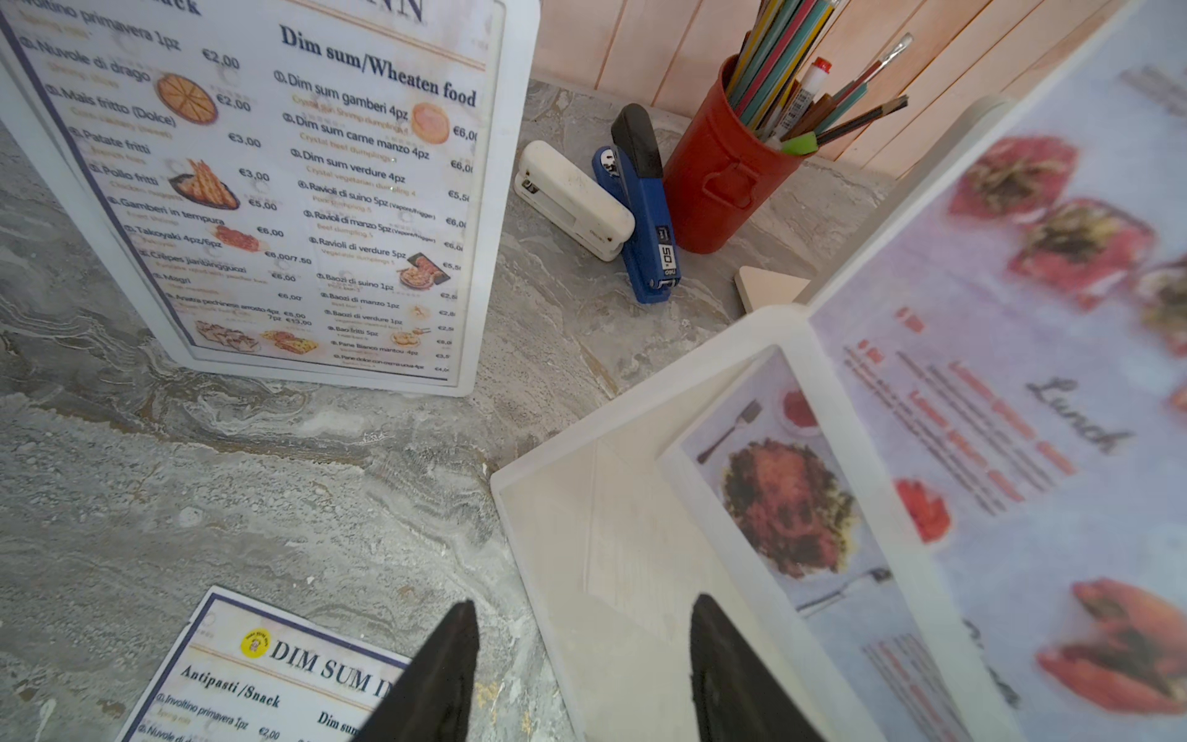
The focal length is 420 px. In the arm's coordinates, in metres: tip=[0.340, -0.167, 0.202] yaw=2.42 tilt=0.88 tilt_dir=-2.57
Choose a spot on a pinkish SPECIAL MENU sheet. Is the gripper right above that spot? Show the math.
Pinkish SPECIAL MENU sheet: at (1003, 336)
Going straight down, the gripper lands at: (488, 575)
Error right in the picture ≈ 0.075 m
Error up in the picture ≈ 0.053 m
Picture right, in the arm's axes = (cos(yaw), sin(yaw)) = (cos(2.42), sin(2.42)) = (-0.751, 0.661)
Picture up, in the arm's axes = (-sin(yaw), cos(yaw)) = (-0.661, -0.751)
Move = error right * picture right + error up * picture up = 0.075 * (-0.751, 0.661) + 0.053 * (-0.661, -0.751) = (-0.091, 0.010) m
New position = tip + move = (0.340, -0.167) + (-0.091, 0.010) = (0.249, -0.157) m
Length of the move = sqrt((-0.091)^2 + 0.010^2) = 0.092 m
Lined up (within 0.02 m)? 0.092 >= 0.02, so no
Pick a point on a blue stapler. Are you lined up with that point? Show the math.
Blue stapler: at (628, 171)
Going straight down, the gripper lands at: (488, 575)
Error right in the picture ≈ 0.086 m
Error up in the picture ≈ 0.291 m
Picture right, in the arm's axes = (cos(yaw), sin(yaw)) = (cos(2.42), sin(2.42)) = (-0.751, 0.661)
Picture up, in the arm's axes = (-sin(yaw), cos(yaw)) = (-0.661, -0.751)
Move = error right * picture right + error up * picture up = 0.086 * (-0.751, 0.661) + 0.291 * (-0.661, -0.751) = (-0.257, -0.162) m
New position = tip + move = (0.340, -0.167) + (-0.257, -0.162) = (0.083, -0.329) m
Length of the move = sqrt((-0.257)^2 + (-0.162)^2) = 0.304 m
Lined up (within 0.02 m)? 0.304 >= 0.02, so no
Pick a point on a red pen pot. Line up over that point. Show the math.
Red pen pot: at (723, 171)
Going straight down, the gripper lands at: (488, 575)
Error right in the picture ≈ 0.143 m
Error up in the picture ≈ 0.264 m
Picture right, in the arm's axes = (cos(yaw), sin(yaw)) = (cos(2.42), sin(2.42)) = (-0.751, 0.661)
Picture up, in the arm's axes = (-sin(yaw), cos(yaw)) = (-0.661, -0.751)
Move = error right * picture right + error up * picture up = 0.143 * (-0.751, 0.661) + 0.264 * (-0.661, -0.751) = (-0.282, -0.104) m
New position = tip + move = (0.340, -0.167) + (-0.282, -0.104) = (0.058, -0.271) m
Length of the move = sqrt((-0.282)^2 + (-0.104)^2) = 0.301 m
Already lined up (within 0.02 m)? 0.301 >= 0.02, so no
